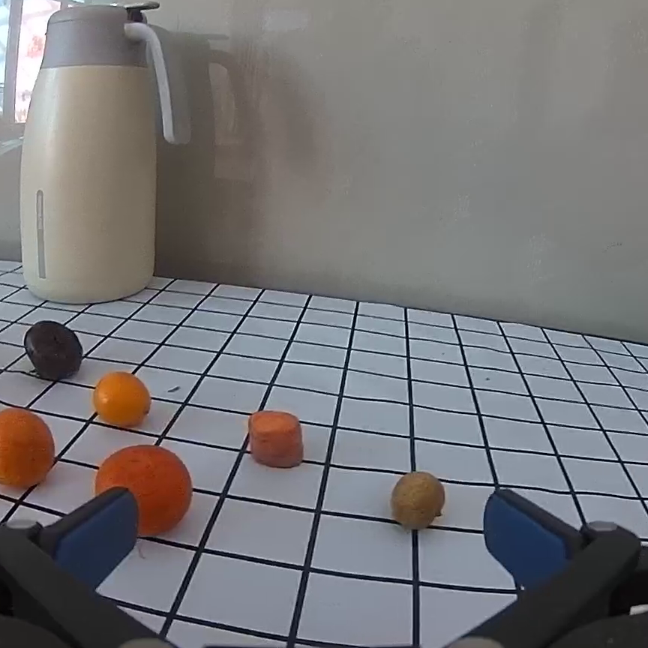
the small brownish fruit near 416,498 grasp width (centimeters) ... 2.6
the small brownish fruit near 416,498 z-depth (centimeters) ... 25.1
greater camera distance (the cream thermos jug near 90,160, the dark fruit near 53,350) ... cream thermos jug
